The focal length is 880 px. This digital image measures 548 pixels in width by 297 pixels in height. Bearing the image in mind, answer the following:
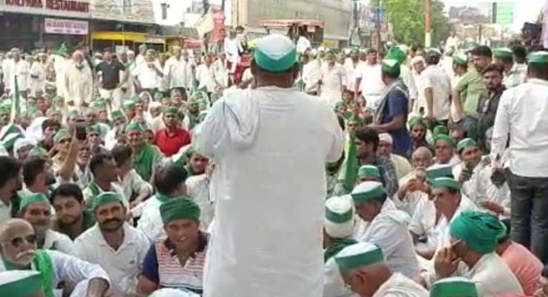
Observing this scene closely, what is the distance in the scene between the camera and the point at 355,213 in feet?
16.4

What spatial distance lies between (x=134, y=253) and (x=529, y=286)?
2.06 metres

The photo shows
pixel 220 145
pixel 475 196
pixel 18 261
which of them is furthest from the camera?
pixel 475 196

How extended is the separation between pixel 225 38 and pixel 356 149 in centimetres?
1681

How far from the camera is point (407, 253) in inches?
178

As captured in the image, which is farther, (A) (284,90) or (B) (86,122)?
(B) (86,122)

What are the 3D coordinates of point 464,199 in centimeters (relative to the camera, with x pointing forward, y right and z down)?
(572, 125, 34)

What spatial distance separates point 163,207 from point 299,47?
14.7 meters

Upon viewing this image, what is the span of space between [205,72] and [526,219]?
46.9 ft

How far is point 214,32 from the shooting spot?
90.1 ft

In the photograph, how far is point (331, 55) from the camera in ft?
53.1

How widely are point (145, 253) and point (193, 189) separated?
168 centimetres

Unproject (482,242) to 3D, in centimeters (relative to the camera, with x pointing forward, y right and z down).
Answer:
(392, 94, 42)

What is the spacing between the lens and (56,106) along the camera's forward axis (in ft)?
44.0

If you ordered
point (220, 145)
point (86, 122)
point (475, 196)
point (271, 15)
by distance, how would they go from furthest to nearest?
point (271, 15)
point (86, 122)
point (475, 196)
point (220, 145)

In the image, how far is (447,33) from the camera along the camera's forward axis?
73173 millimetres

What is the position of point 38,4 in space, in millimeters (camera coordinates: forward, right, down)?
(29696, -7855, -4805)

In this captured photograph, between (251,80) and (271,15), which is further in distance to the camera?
(271,15)

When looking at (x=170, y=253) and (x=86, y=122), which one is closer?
(x=170, y=253)

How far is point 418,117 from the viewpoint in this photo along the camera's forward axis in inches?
353

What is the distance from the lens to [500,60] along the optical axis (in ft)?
25.2

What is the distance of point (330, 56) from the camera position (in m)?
16.1

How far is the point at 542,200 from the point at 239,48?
1373cm
